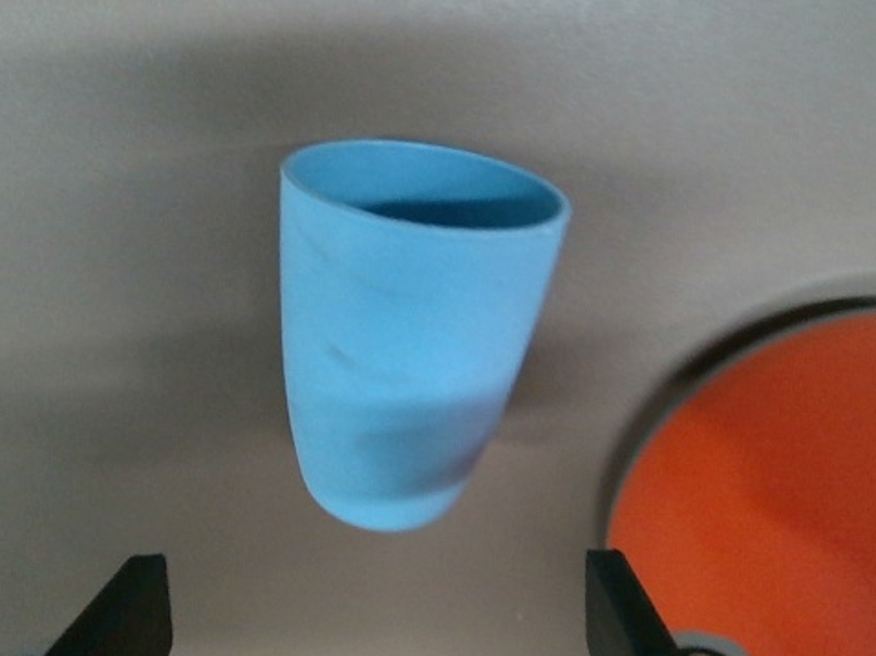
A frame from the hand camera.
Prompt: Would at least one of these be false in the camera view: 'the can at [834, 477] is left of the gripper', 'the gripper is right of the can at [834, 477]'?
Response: yes

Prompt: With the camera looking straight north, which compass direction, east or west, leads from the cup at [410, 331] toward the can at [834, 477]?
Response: east

